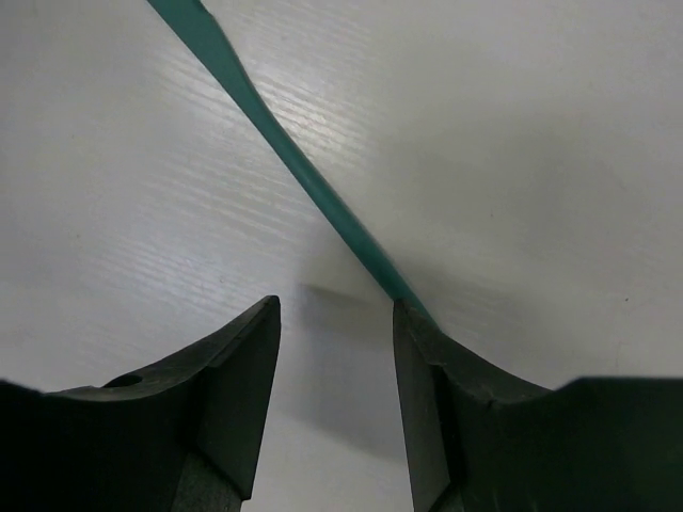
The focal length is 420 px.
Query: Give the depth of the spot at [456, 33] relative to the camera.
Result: 140 millimetres.
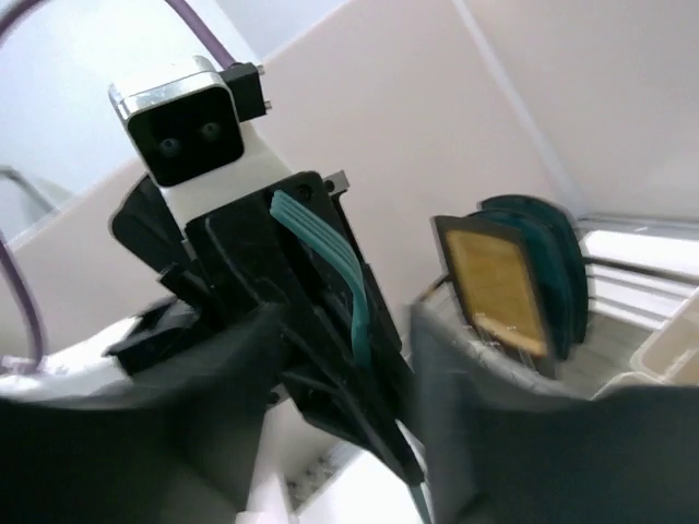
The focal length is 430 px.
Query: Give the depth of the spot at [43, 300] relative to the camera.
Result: 573 millimetres.
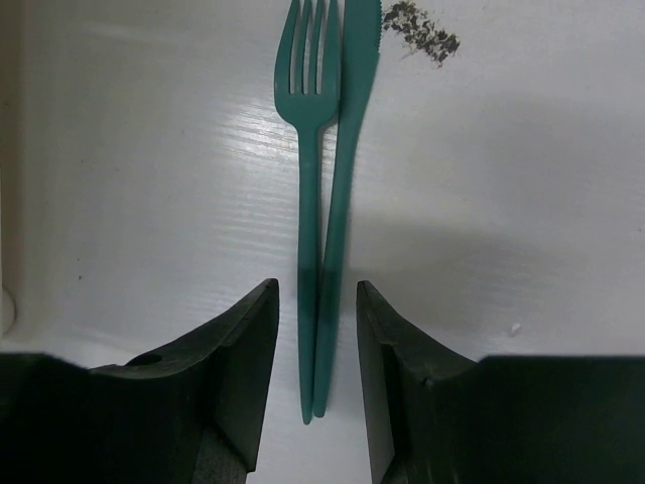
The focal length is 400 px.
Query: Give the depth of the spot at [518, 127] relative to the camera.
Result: 146 millimetres.
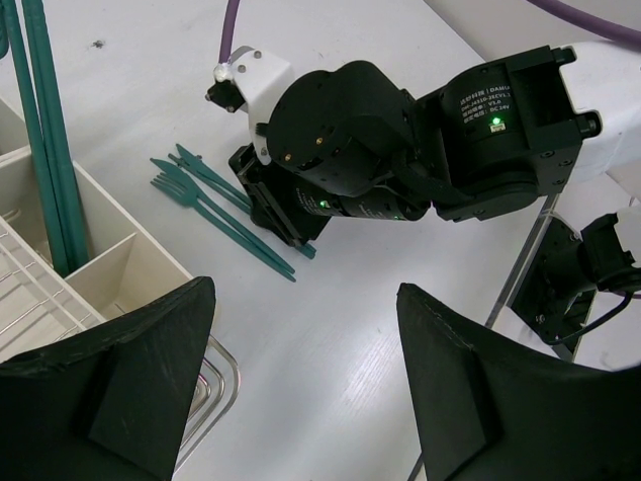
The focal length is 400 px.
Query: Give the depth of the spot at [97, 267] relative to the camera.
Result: 200 millimetres.
